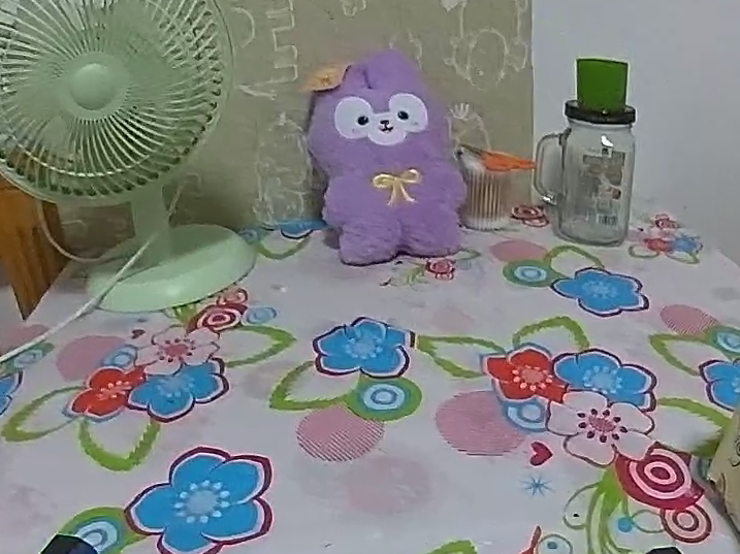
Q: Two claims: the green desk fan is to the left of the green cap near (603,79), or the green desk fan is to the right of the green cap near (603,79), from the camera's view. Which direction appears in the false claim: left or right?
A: right
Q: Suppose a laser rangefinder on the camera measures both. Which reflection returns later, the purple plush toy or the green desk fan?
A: the purple plush toy
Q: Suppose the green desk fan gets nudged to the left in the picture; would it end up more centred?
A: no
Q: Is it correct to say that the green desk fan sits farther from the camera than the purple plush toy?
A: no
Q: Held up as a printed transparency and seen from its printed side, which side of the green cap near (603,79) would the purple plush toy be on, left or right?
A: left
